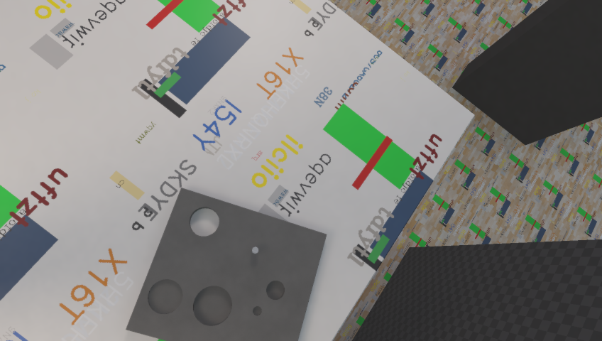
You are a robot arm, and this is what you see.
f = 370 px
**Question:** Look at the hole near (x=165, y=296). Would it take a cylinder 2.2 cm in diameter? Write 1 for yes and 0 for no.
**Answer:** 1

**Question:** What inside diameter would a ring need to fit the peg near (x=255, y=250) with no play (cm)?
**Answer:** 0.8 cm

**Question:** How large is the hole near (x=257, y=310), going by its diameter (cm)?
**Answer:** 1.2 cm

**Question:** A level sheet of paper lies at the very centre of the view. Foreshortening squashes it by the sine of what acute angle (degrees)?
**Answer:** 73°

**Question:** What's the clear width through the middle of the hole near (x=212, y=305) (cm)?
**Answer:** 4.8 cm

